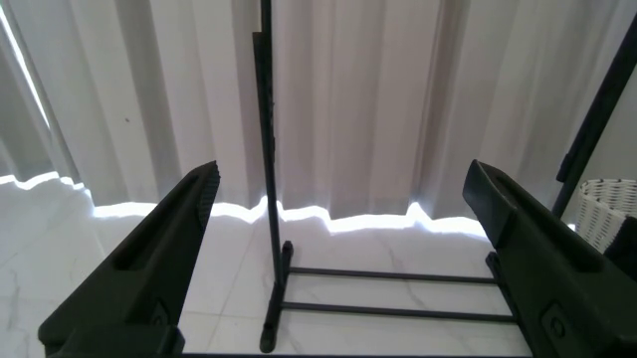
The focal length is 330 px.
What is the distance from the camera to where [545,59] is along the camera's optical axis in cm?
101.2

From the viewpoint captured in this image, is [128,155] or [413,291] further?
[128,155]

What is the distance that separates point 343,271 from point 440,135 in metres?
0.612

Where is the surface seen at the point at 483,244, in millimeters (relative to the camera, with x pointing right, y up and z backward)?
(643, -240, -1212)

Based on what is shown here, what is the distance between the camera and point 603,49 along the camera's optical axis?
975mm

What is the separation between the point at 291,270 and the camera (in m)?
1.092

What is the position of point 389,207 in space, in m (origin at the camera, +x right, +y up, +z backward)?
(0.323, -0.113, -1.358)

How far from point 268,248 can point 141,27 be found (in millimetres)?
883

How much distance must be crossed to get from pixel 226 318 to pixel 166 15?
3.238 feet

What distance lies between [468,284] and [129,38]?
141.0 cm

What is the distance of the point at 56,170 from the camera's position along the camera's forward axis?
148.5 cm

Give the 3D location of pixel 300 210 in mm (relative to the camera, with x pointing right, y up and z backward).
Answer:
(-52, -126, -1377)

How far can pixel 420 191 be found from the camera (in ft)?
4.432

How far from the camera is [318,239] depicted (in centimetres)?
123.4

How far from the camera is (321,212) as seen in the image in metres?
1.361

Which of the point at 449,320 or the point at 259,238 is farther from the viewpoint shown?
the point at 259,238

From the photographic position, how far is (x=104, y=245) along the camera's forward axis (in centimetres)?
117.8

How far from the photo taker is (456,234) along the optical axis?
1.263 metres

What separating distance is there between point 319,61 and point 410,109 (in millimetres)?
364

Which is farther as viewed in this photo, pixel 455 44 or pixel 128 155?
pixel 128 155

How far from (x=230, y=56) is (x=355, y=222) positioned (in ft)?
2.541
